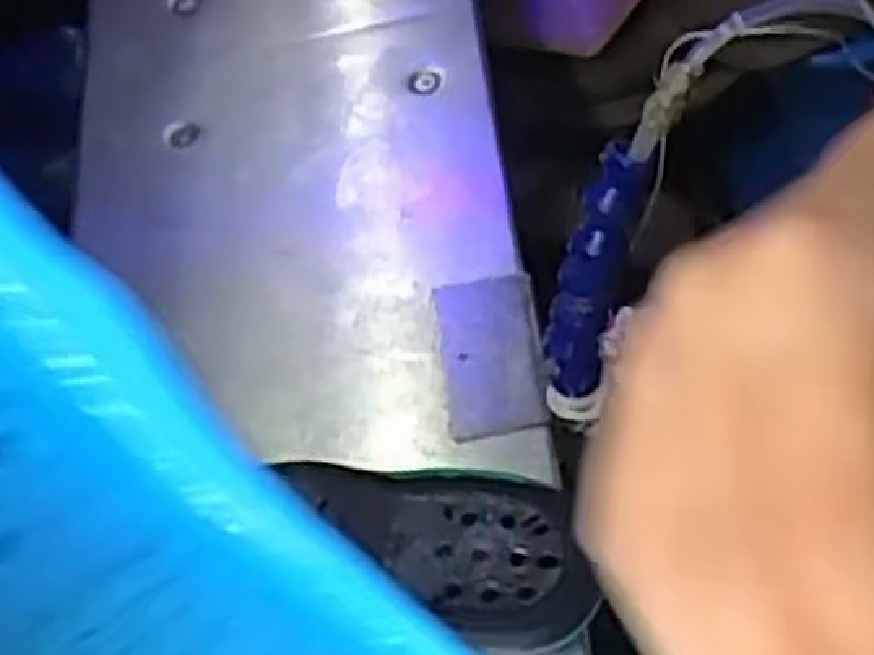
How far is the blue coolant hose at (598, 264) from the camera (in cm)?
51.8
